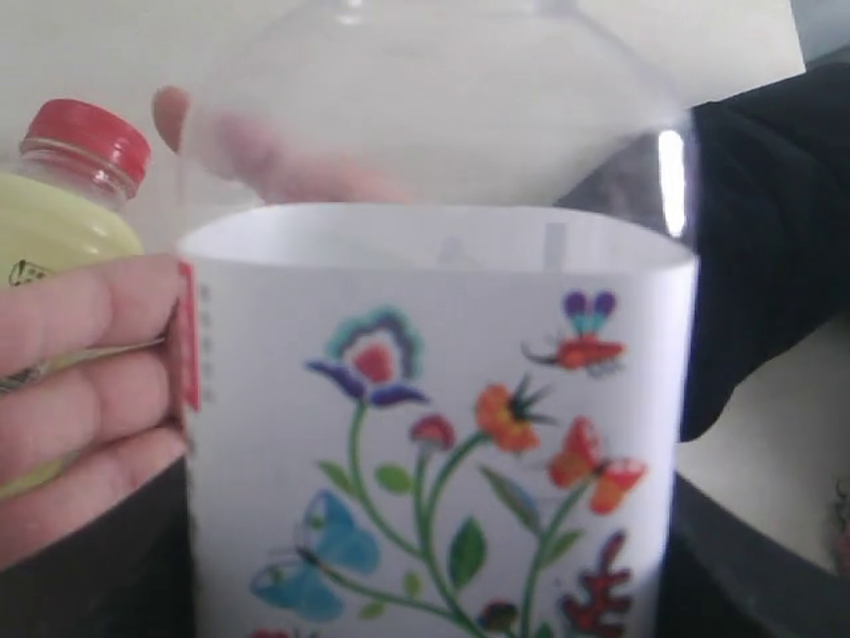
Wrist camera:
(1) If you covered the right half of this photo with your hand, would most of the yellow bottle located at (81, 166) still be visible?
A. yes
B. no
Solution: A
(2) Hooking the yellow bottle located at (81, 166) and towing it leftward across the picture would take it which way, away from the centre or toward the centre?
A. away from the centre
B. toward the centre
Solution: A
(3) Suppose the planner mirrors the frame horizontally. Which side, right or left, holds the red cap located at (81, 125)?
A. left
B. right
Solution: B
